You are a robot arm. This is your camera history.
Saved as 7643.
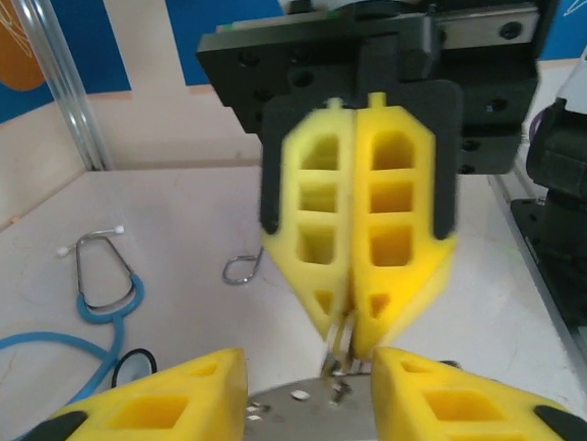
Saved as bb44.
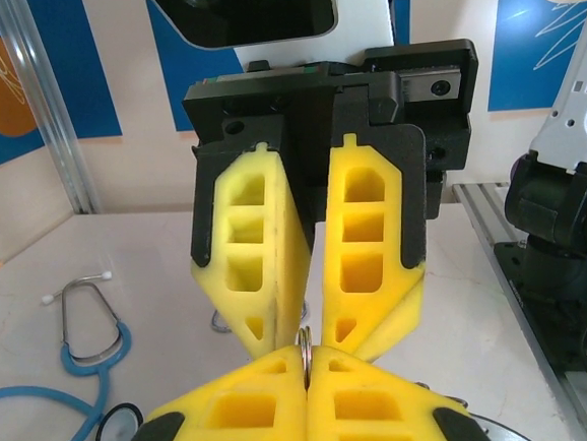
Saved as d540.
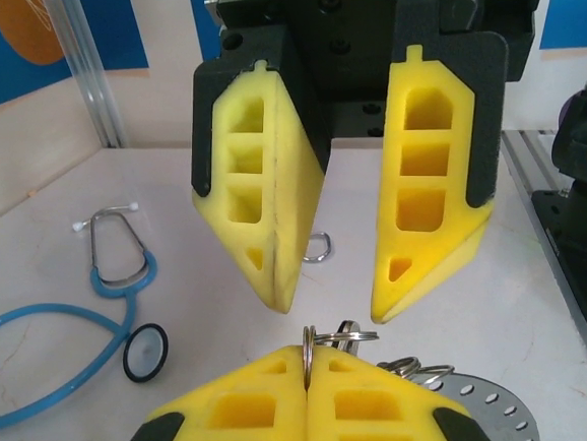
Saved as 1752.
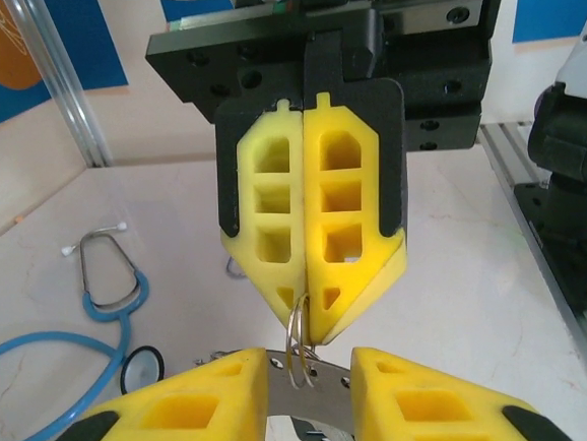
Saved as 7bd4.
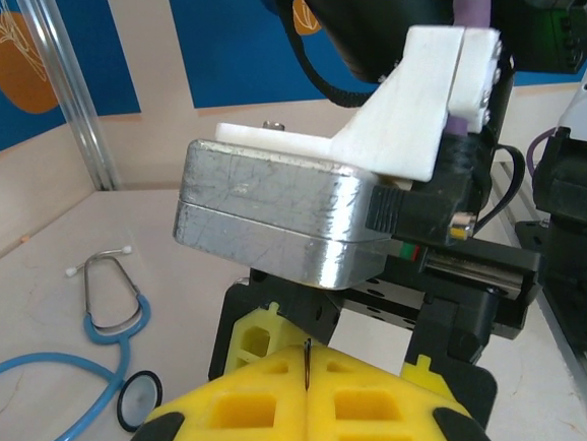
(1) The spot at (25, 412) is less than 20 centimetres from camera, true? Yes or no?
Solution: no
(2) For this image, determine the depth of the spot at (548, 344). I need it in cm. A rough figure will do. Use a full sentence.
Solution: The distance from the camera to the spot at (548, 344) is 33 centimetres.
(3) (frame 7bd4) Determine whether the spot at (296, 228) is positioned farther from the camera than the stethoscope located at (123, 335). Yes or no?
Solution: no
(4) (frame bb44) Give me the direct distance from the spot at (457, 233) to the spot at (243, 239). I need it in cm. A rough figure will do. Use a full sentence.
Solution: The distance separating the spot at (457, 233) and the spot at (243, 239) is roughly 49 centimetres.
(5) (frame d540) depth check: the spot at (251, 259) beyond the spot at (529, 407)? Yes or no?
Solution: no
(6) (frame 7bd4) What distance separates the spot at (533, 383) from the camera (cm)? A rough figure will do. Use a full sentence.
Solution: The distance from the camera to the spot at (533, 383) is 30 centimetres.
